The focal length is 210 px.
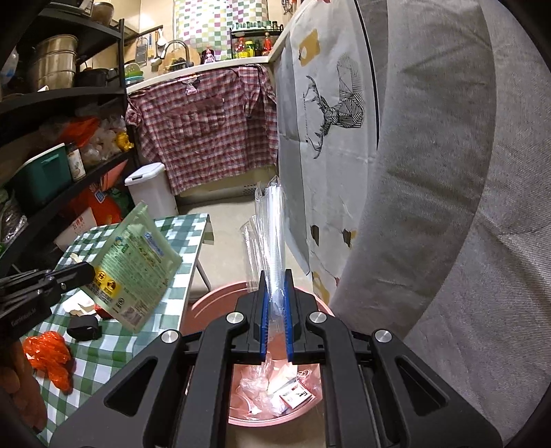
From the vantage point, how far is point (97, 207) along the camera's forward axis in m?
0.681

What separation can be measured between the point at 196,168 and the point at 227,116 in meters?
0.328

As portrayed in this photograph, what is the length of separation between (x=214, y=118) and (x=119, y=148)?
57.3 centimetres

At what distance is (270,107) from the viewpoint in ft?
3.119

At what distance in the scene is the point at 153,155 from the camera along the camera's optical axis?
1.000 m

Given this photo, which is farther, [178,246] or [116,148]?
[116,148]

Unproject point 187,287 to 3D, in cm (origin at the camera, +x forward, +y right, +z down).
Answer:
(31.7, -14.4, 10.2)

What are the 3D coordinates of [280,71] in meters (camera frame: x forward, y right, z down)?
(0.697, 0.019, -0.631)

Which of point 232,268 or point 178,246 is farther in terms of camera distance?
point 232,268

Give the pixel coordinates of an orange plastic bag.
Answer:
[52,355]

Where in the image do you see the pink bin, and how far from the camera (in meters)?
[214, 303], 0.345 meters

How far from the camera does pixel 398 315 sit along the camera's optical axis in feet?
0.676

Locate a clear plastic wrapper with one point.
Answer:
(272, 234)

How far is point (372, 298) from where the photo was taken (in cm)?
22.8

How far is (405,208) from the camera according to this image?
170mm

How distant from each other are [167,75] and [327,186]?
3.427ft

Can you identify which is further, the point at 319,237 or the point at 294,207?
the point at 294,207

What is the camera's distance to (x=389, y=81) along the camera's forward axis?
142 mm

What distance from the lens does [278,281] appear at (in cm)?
12.2

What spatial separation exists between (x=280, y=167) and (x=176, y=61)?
1106 millimetres
